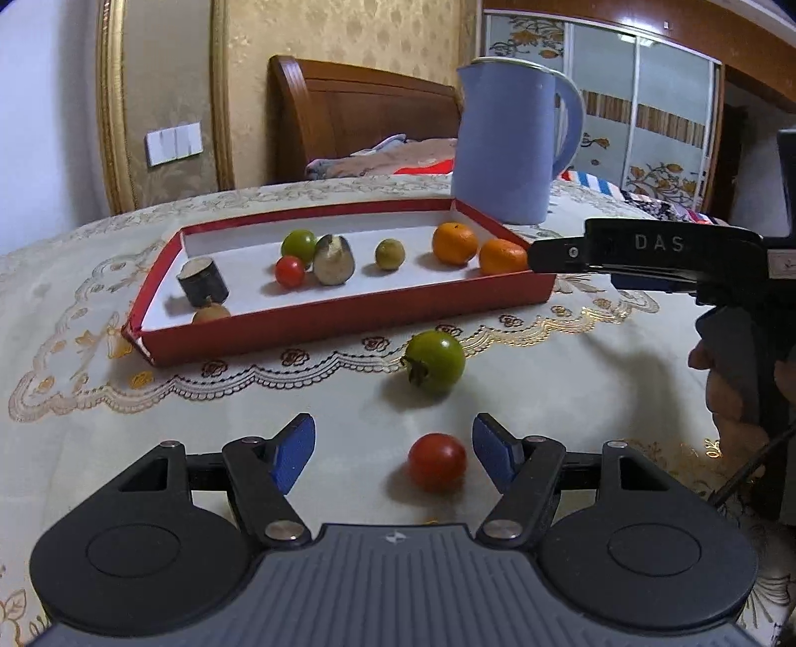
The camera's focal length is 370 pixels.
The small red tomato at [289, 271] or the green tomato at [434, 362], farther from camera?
The small red tomato.
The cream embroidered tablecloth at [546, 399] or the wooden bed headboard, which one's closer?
The cream embroidered tablecloth.
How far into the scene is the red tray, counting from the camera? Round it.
0.23 m.
